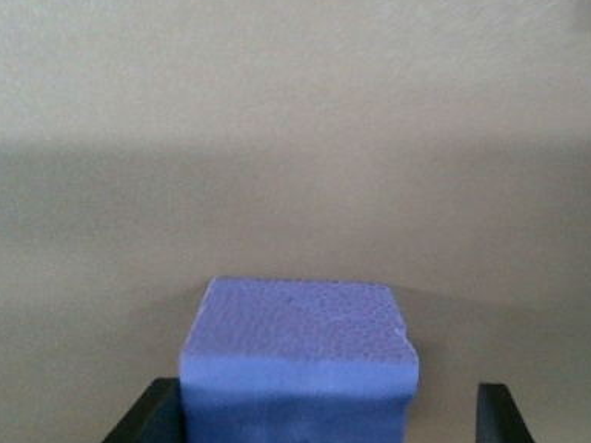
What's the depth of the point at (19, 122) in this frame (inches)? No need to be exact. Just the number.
8

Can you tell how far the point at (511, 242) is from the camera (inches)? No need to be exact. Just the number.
8

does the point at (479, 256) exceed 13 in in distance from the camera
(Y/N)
N

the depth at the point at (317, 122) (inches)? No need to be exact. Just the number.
7

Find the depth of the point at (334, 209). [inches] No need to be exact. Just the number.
8

